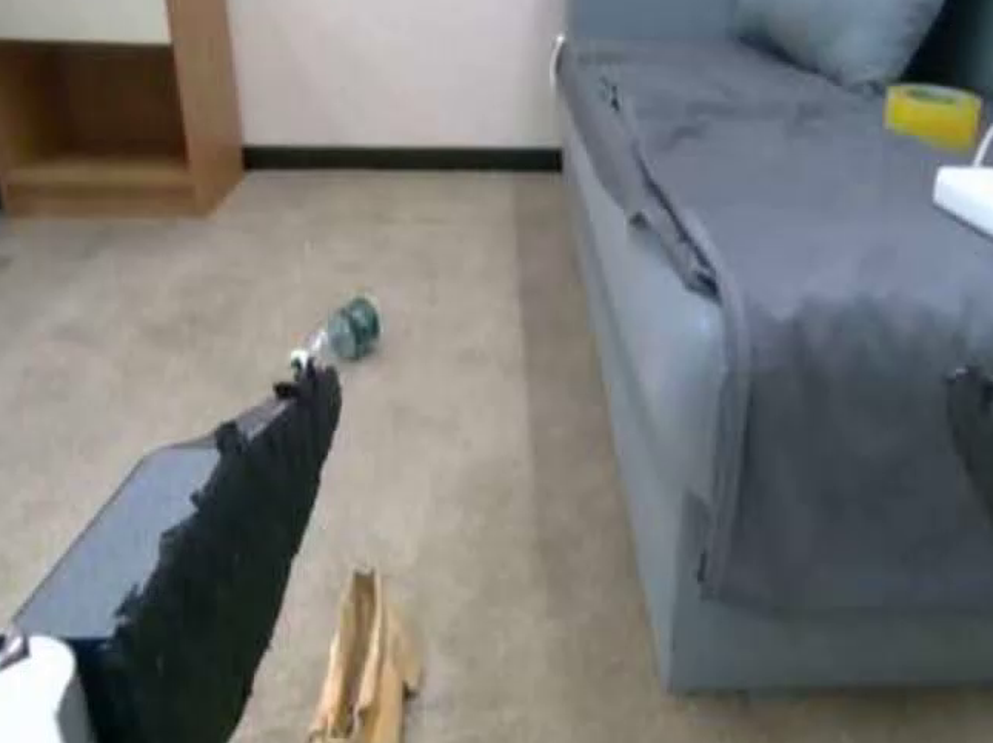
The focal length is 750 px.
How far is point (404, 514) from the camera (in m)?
0.894
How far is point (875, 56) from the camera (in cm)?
116.8
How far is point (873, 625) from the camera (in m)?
0.665
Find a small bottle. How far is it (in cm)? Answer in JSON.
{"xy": [342, 331], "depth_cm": 114.4}
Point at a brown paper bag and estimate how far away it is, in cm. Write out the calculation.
Position in the image: (357, 702)
Endpoints: (321, 690), (407, 707)
Span in the image = sqrt((407 - 321)**2 + (707 - 690)**2) = 88 px
Physical span ~ 7.4 cm
Distance = focal length * physical span / span in the image = 750 * 7.4 / 88 = 63.1 cm
